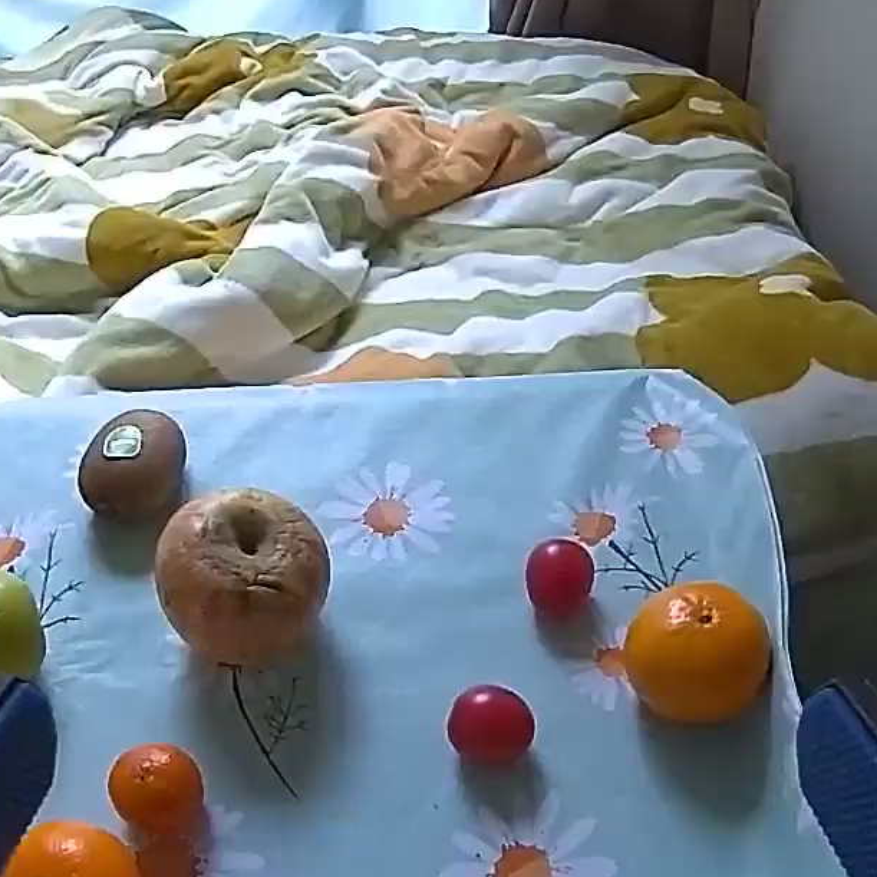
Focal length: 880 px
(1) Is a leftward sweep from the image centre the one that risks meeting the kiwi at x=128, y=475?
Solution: yes
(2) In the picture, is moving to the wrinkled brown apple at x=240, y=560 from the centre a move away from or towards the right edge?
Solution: away from
